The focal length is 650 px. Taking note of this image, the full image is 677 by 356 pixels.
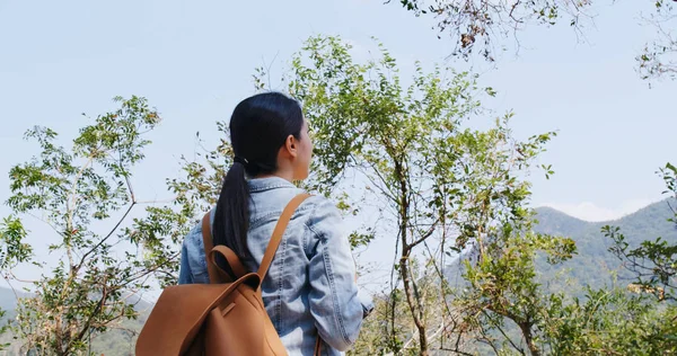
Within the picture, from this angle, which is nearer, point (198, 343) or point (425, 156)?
point (198, 343)

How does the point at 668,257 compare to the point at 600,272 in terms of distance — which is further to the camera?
the point at 600,272

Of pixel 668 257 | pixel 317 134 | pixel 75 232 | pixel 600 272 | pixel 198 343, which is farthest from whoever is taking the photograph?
pixel 600 272

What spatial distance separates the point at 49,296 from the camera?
17.4 feet

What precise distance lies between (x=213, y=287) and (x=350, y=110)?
2.75 meters

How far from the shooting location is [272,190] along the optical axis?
1.30 metres

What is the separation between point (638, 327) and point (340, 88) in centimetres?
221

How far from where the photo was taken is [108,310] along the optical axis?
545cm

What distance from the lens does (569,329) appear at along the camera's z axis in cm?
334

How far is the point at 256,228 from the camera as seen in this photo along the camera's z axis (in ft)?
4.14

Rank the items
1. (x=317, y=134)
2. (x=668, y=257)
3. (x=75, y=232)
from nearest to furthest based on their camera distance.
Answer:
(x=668, y=257) → (x=317, y=134) → (x=75, y=232)

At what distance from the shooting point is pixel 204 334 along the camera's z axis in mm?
1128

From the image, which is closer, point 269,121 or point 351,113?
point 269,121

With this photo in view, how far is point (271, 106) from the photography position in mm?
1310

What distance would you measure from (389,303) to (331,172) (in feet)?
3.18

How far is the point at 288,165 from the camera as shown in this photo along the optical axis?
1.33 meters

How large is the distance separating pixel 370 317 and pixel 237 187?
3800mm

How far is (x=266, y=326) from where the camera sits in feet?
3.67

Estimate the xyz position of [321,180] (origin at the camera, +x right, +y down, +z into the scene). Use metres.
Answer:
(-0.12, 0.02, 4.36)

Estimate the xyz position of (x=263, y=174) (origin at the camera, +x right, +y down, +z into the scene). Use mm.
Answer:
(-155, -8, 1332)

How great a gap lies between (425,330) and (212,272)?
9.53 feet

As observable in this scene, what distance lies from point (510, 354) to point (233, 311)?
403cm

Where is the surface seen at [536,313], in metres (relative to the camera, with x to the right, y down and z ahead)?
(1.03, 0.71, 3.36)
